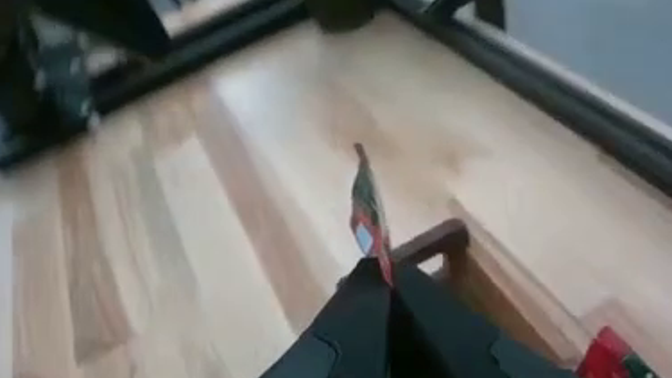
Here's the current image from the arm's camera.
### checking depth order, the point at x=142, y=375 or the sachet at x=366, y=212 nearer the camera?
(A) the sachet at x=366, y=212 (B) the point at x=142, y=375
A

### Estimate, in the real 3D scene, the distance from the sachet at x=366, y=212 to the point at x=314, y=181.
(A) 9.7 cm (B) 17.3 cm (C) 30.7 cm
C

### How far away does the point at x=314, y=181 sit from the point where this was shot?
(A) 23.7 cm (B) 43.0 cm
B

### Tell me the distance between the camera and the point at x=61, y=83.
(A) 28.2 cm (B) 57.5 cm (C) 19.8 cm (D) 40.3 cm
B

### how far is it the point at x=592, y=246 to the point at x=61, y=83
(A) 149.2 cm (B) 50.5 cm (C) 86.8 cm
B

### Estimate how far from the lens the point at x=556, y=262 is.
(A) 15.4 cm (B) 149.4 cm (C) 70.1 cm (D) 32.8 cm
D

